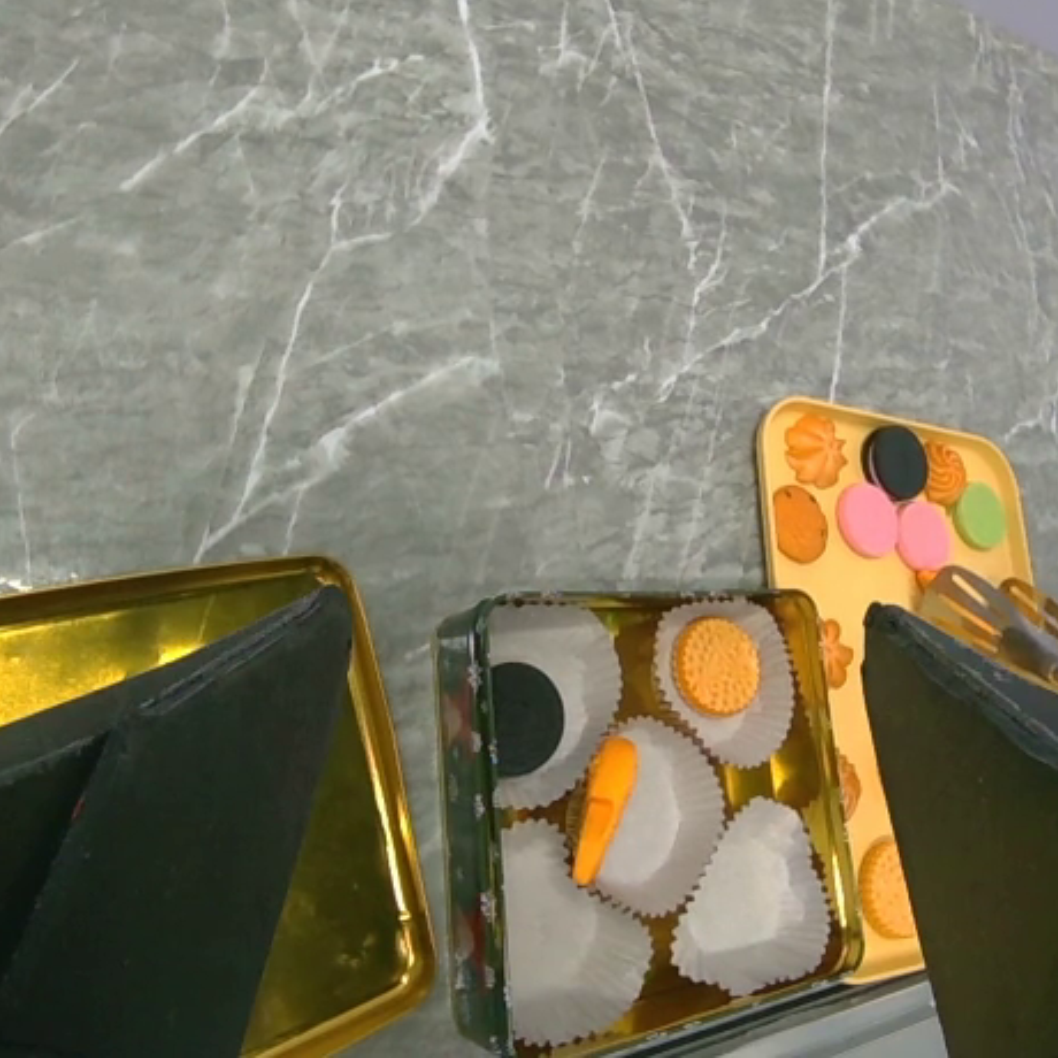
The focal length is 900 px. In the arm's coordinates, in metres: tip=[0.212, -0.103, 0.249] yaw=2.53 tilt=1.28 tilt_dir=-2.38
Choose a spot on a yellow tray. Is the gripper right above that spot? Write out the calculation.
Yellow tray: at (353, 964)
Going straight down, the gripper lands at: (284, 732)
Offset right in the image: about 0.036 m
Offset up in the image: about -0.082 m
Image right, in the arm's axes = (cos(yaw), sin(yaw)) = (cos(2.53), sin(2.53)) = (-0.819, 0.574)
Image up, in the arm's axes = (-sin(yaw), cos(yaw)) = (-0.574, -0.819)
Move = offset right * image right + offset up * image up = 0.036 * (-0.819, 0.574) + (-0.082) * (-0.574, -0.819) = (0.018, 0.088) m
New position = tip + move = (0.212, -0.103) + (0.018, 0.088) = (0.230, -0.015) m
Length of the move = sqrt(0.018^2 + 0.088^2) = 0.090 m
Lined up (within 0.02 m)? 0.090 >= 0.02, so no
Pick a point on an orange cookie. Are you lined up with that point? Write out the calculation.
Orange cookie: at (796, 511)
Going straight down, the gripper lands at: (284, 732)
Offset right in the image: about 0.252 m
Offset up in the image: about 0.135 m
Image right, in the arm's axes = (cos(yaw), sin(yaw)) = (cos(2.53), sin(2.53)) = (-0.819, 0.574)
Image up, in the arm's axes = (-sin(yaw), cos(yaw)) = (-0.574, -0.819)
Move = offset right * image right + offset up * image up = 0.252 * (-0.819, 0.574) + 0.135 * (-0.574, -0.819) = (-0.284, 0.034) m
New position = tip + move = (0.212, -0.103) + (-0.284, 0.034) = (-0.072, -0.069) m
Length of the move = sqrt((-0.284)^2 + 0.034^2) = 0.286 m
Lined up (within 0.02 m)? 0.286 >= 0.02, so no
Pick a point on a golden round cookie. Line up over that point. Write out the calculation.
Golden round cookie: at (716, 656)
Going straight down, the gripper lands at: (284, 732)
Offset right in the image: about 0.189 m
Offset up in the image: about 0.046 m
Image right, in the arm's axes = (cos(yaw), sin(yaw)) = (cos(2.53), sin(2.53)) = (-0.819, 0.574)
Image up, in the arm's axes = (-sin(yaw), cos(yaw)) = (-0.574, -0.819)
Move = offset right * image right + offset up * image up = 0.189 * (-0.819, 0.574) + 0.046 * (-0.574, -0.819) = (-0.181, 0.071) m
New position = tip + move = (0.212, -0.103) + (-0.181, 0.071) = (0.031, -0.032) m
Length of the move = sqrt((-0.181)^2 + 0.071^2) = 0.194 m
Already lined up (within 0.02 m)? 0.194 >= 0.02, so no
